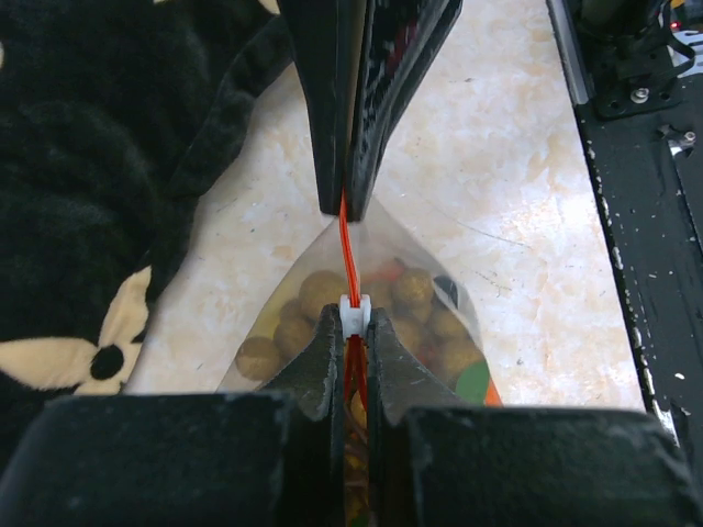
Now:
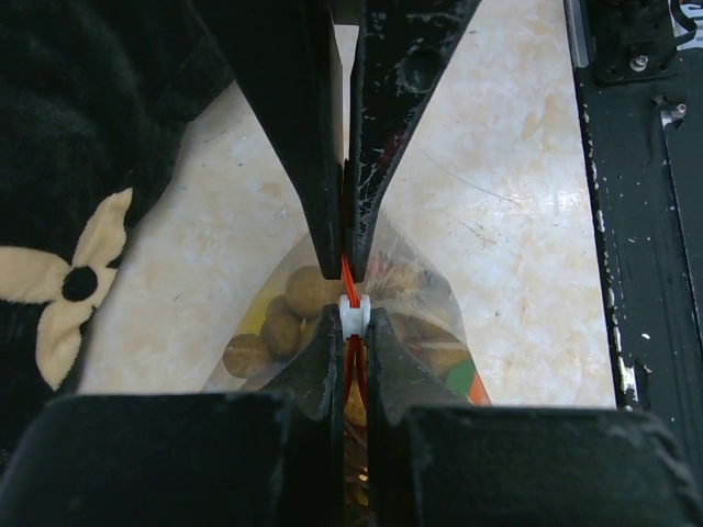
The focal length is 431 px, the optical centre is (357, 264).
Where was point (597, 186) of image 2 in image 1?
[610, 222]
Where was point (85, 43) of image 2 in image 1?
[98, 143]
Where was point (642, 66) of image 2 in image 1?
[643, 98]
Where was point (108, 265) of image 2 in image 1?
[132, 340]
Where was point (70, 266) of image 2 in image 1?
[97, 347]
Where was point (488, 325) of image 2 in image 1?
[511, 375]
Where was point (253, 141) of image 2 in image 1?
[263, 206]
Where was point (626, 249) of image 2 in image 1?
[648, 285]
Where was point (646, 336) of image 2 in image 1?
[680, 376]
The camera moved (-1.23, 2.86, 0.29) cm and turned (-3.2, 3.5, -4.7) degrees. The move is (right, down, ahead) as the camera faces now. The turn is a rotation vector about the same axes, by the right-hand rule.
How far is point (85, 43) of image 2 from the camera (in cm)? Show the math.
Same point in image 1: (98, 143)
Lens distortion: small
With the camera's turn undone = (98, 143) rotated by (3.2, -3.5, 4.7) degrees = (68, 88)
Parallax in y = 88 - 43 = 45 px
Pixels from centre = 88 - 264 = -176 px
Depth = (focal length * move down - pixels from centre * move ahead) / parallax = (431 * 2.86 - (-176) * 0.29) / 45 = (1232.66 - (-51.04)) / 45 = 1283.7 / 45 = 28.5 cm
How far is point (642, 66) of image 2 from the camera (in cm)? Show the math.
Same point in image 1: (643, 98)
Lens distortion: small
With the camera's turn undone = (643, 98) rotated by (3.2, -3.5, 4.7) degrees = (625, 100)
Parallax in y = 100 - 66 = 34 px
Pixels from centre = 100 - 264 = -164 px
Depth = (focal length * move down - pixels from centre * move ahead) / parallax = (431 * 2.86 - (-164) * 0.29) / 34 = (1232.66 - (-47.56)) / 34 = 1280.22 / 34 = 37.7 cm
